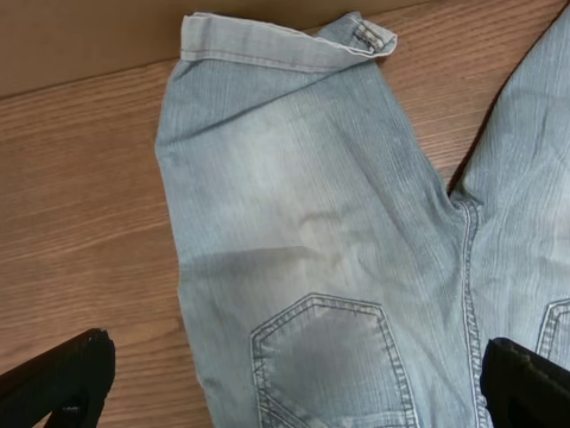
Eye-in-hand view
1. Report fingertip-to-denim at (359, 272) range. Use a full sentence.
The straight-line distance between the gripper tips and the denim at (359, 272) is 26 cm.
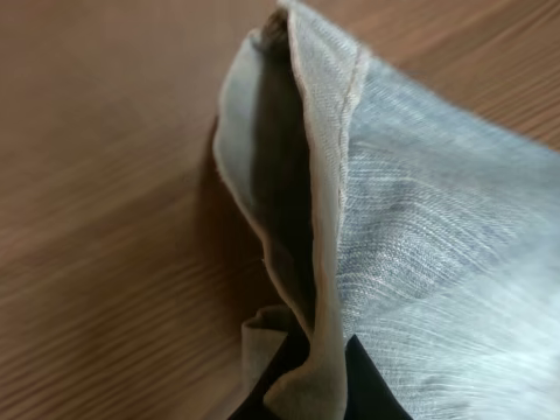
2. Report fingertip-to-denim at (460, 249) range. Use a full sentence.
The straight-line distance between the gripper tips and the denim at (460, 249) is 13 cm.
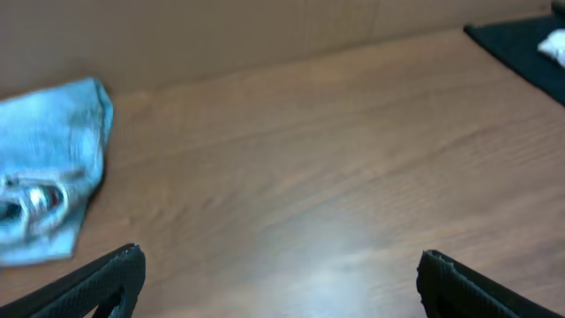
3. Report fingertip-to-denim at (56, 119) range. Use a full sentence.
The straight-line distance between the gripper tips and the denim at (56, 119) is 42 cm.
